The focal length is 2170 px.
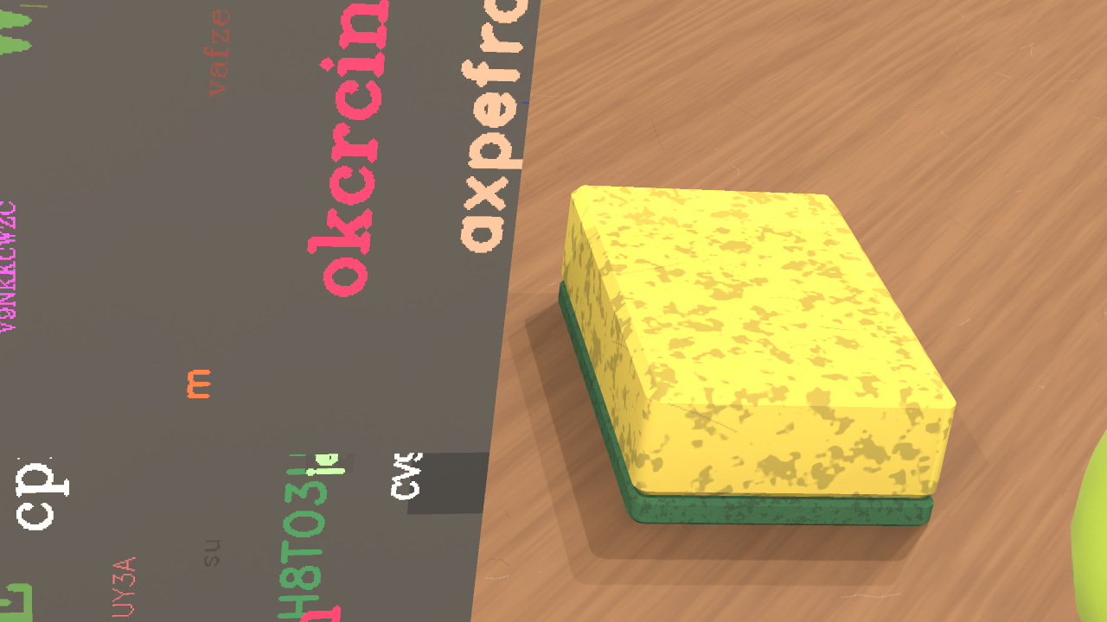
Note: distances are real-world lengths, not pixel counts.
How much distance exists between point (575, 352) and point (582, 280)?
1.7cm

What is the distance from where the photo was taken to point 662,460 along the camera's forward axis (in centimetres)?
41.2

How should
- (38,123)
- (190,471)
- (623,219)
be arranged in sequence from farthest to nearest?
(623,219) > (190,471) > (38,123)

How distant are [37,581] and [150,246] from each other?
46mm

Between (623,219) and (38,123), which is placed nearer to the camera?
(38,123)

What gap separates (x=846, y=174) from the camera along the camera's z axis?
1.917 ft

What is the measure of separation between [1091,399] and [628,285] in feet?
0.380

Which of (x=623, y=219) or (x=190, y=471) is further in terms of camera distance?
(x=623, y=219)

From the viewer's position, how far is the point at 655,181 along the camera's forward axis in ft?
1.857

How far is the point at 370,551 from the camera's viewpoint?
0.867 ft

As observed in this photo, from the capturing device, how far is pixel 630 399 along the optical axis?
0.421 m

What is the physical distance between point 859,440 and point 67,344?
209 mm

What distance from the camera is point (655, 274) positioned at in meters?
0.450

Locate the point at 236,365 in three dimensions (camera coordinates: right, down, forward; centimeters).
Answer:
(-3.6, 0.6, 24.8)

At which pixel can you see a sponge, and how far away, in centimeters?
(748, 361), 42.0 centimeters

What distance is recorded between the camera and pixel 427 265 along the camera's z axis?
247 millimetres

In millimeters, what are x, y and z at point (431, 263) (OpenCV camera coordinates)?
(-14, -5, 247)

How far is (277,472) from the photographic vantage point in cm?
25.6
